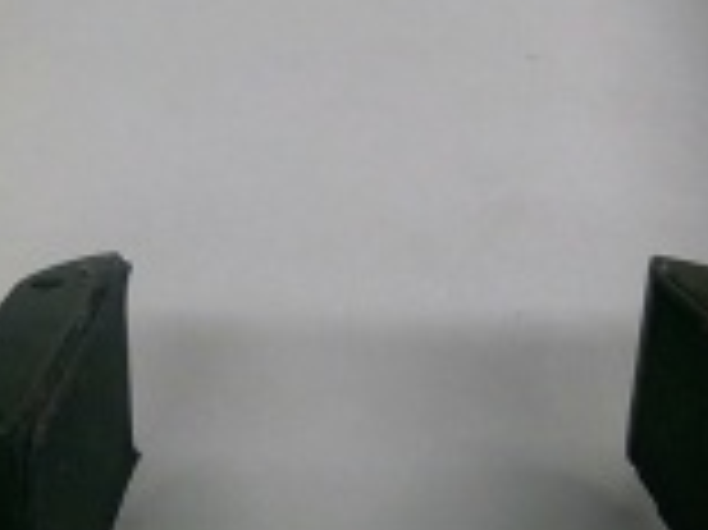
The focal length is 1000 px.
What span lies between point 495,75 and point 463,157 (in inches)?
0.68

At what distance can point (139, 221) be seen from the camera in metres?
0.137

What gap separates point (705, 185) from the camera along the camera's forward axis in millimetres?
141

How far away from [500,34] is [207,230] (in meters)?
0.057

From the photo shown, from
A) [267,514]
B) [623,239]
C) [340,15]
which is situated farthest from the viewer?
[340,15]

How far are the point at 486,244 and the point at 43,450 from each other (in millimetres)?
79

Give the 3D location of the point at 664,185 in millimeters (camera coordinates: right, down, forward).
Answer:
(43, -11, 141)

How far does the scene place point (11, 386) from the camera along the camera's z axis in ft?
0.232

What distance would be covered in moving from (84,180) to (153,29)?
3.2cm

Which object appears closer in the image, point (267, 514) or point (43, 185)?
point (267, 514)

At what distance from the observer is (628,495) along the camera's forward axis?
114 mm

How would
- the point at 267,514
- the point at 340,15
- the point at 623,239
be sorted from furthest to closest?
the point at 340,15 → the point at 623,239 → the point at 267,514

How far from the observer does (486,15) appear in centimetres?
16.0

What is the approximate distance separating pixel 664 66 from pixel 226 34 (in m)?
0.068

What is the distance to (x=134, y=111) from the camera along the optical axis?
14.9 centimetres

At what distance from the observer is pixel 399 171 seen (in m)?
0.142

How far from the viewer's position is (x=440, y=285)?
5.19 inches

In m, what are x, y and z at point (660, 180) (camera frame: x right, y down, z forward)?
(0.042, -0.012, 0.141)

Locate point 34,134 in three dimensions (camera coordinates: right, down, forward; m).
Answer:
(-0.048, -0.020, 0.146)

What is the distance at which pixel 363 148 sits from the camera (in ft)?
0.474

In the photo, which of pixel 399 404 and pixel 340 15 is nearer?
pixel 399 404

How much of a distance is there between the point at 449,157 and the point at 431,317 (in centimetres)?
2.7
